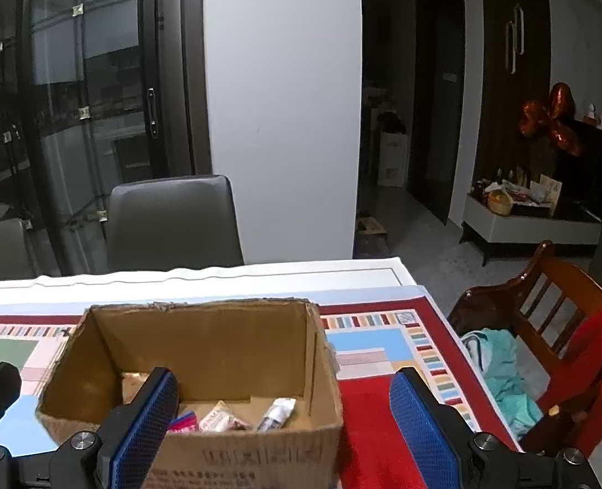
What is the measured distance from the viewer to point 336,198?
1447mm

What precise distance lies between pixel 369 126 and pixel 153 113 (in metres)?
2.689

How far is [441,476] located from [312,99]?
1.337 m

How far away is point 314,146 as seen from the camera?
1.338 meters

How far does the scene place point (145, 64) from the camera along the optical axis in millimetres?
1171

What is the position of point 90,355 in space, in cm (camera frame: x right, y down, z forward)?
(-21.3, 10.8, 28.4)

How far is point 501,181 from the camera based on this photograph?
2097 mm

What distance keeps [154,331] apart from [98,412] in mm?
109

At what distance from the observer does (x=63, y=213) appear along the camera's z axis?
144.4 centimetres

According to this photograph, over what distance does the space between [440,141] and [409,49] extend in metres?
1.103

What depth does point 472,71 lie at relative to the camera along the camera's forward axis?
2066 mm

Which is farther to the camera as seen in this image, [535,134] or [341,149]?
[535,134]

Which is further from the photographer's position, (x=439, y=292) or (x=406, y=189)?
(x=406, y=189)

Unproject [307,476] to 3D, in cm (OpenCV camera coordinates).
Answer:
(0.7, 18.0, 22.2)

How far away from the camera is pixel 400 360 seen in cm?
44.8

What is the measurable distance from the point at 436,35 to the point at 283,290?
120.70 inches

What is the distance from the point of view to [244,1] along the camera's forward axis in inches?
40.92

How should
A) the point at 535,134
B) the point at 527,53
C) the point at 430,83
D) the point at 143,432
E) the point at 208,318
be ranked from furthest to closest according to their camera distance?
the point at 430,83 → the point at 535,134 → the point at 527,53 → the point at 208,318 → the point at 143,432

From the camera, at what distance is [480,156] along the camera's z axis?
218.6 cm

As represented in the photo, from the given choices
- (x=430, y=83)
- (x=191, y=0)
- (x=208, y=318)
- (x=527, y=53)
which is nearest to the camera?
(x=208, y=318)

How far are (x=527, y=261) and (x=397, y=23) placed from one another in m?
2.748

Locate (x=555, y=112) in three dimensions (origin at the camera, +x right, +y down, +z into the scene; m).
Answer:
(1.919, -1.047, 1.909)
